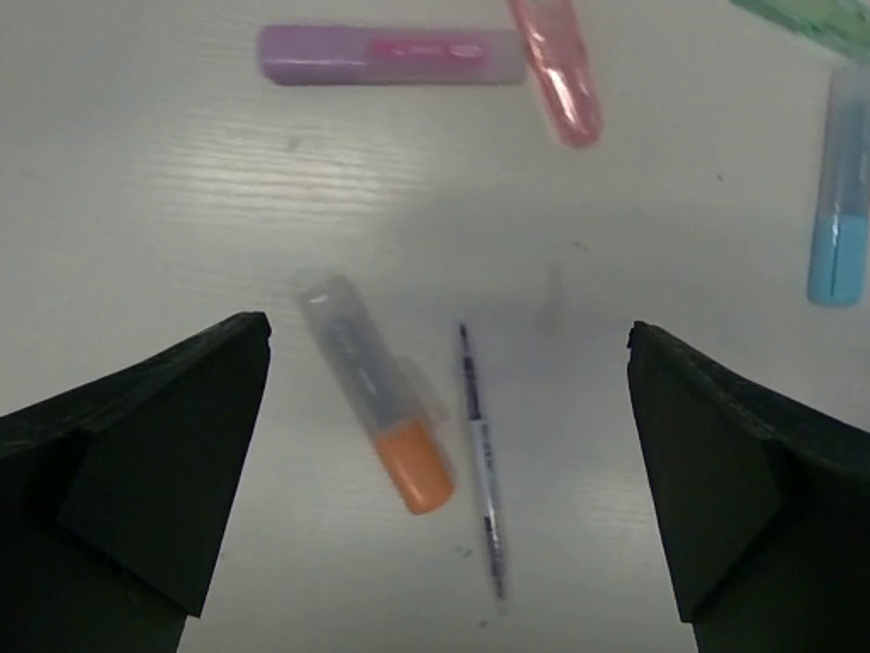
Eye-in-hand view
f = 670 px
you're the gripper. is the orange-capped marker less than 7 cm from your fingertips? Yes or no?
no
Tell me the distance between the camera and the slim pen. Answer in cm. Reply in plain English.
The distance between the lens and the slim pen is 32.5 cm.
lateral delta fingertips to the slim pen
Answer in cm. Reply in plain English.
The left/right gap between the gripper fingers and the slim pen measures 0.9 cm to the right.
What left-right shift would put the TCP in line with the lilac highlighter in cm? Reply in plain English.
With respect to the gripper tips, the lateral displacement of the lilac highlighter is 3.1 cm to the left.
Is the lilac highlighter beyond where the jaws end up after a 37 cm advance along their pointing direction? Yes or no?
no
